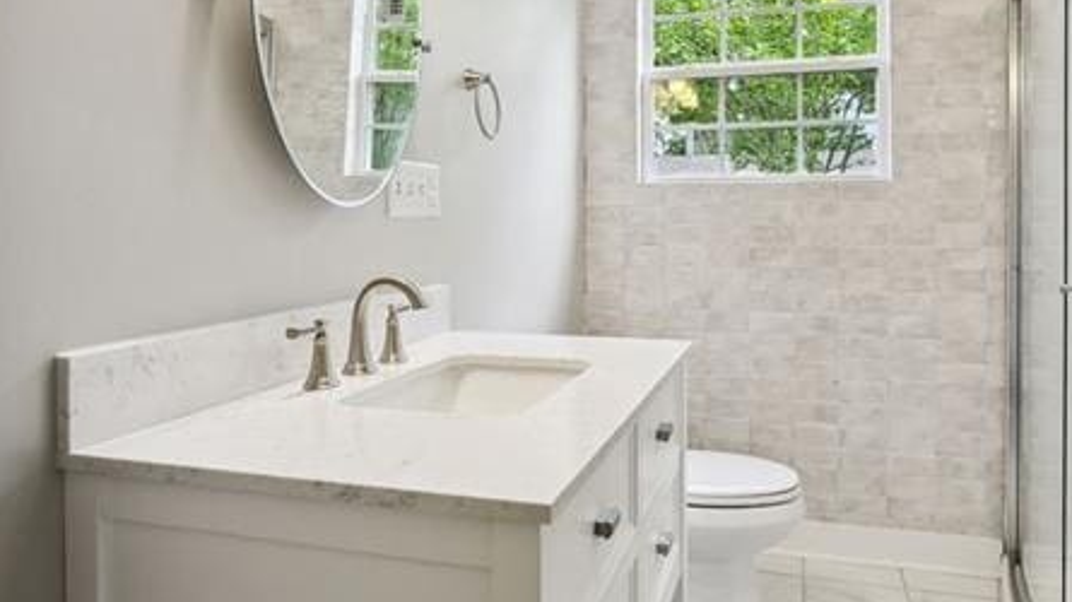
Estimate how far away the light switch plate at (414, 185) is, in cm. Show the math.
Edge pixels: (414, 159), (414, 219)
Actual size ~ 12.6 cm
Size in the image = 219 - 159 = 60 px
Focal length ~ 770 px
Depth = focal length * actual size / size in the image = 770 * 12.6 / 60 = 161.7 cm
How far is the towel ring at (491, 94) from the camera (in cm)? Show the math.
Edge pixels: (468, 68), (494, 140)
Actual size ~ 19.3 cm
Size in the image = sqrt((494 - 468)**2 + (140 - 68)**2) = 77 px
Depth = focal length * actual size / size in the image = 770 * 19.3 / 77 = 193.0 cm
